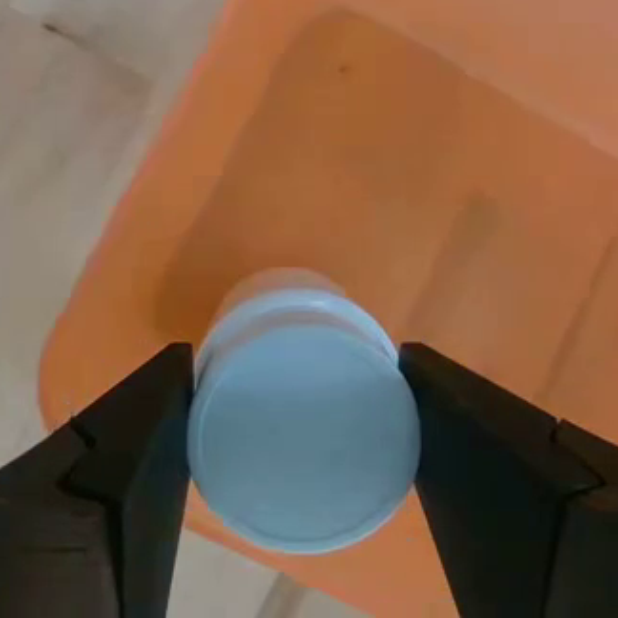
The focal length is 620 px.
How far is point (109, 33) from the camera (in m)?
0.163
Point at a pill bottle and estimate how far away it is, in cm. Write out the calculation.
Location: (304, 433)
Edge pixels: (192, 401), (418, 422)
Size in the image = sqrt((418 - 192)**2 + (422 - 401)**2) = 227 px
True size ~ 3.3 cm
Distance = focal length * true size / size in the image = 620 * 3.3 / 227 = 9.0 cm
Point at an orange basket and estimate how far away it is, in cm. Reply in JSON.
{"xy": [540, 294], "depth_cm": 17.3}
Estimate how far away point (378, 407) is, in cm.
9.1
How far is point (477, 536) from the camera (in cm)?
7.8
